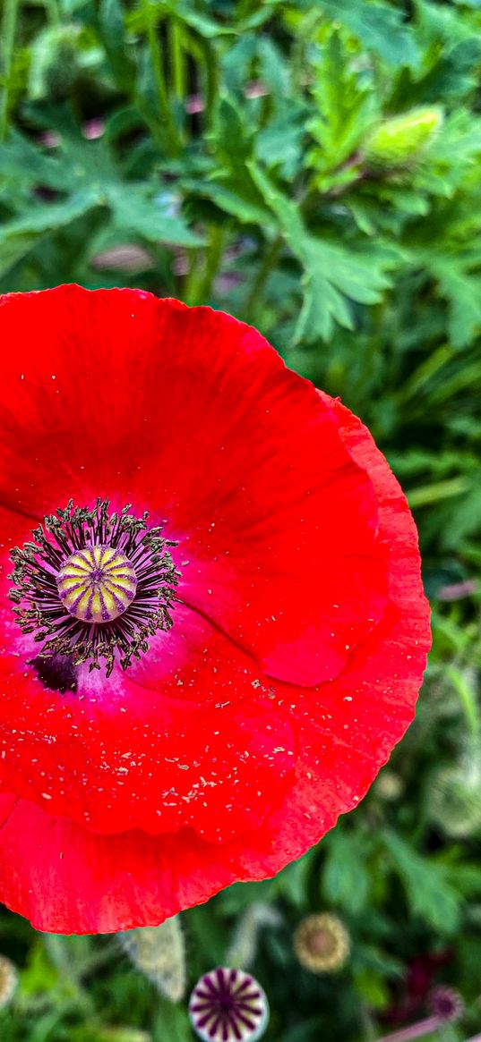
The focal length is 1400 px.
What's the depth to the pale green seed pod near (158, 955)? 327 mm.
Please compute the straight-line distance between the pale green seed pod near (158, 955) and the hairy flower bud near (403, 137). 222 mm.
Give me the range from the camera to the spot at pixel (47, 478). 324 mm.
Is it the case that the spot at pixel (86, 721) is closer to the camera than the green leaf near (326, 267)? Yes.
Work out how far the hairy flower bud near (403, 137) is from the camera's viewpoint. 379 mm.
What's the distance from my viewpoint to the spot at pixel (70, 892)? 292 mm.
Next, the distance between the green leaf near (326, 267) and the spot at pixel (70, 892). 186 mm.
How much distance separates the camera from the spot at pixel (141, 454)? 324 mm.
